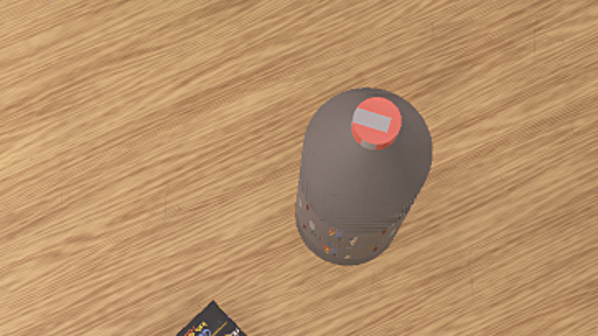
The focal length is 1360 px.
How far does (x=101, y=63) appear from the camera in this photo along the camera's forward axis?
3.840 feet

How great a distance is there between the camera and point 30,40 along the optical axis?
1.174m

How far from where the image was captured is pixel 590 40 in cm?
118.6

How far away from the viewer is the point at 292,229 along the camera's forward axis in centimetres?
114.3

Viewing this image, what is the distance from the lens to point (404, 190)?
35.54 inches

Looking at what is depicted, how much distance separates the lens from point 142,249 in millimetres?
1136

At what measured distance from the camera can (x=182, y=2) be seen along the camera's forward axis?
1.184 metres
